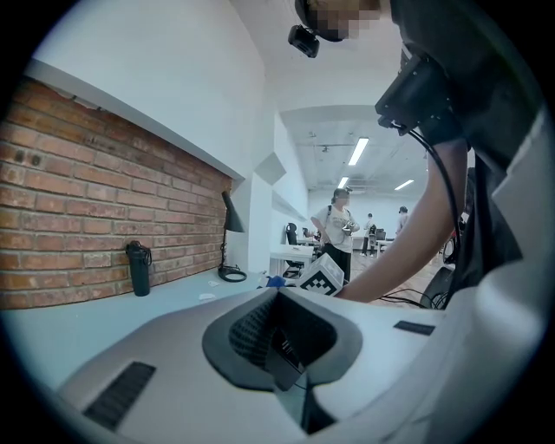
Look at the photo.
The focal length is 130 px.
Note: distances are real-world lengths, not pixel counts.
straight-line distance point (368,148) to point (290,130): 2.03 metres
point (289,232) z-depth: 2.73 metres
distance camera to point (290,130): 2.40 metres
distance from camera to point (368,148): 2.64 metres
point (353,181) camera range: 4.39 metres
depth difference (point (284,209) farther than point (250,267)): 1.57 metres
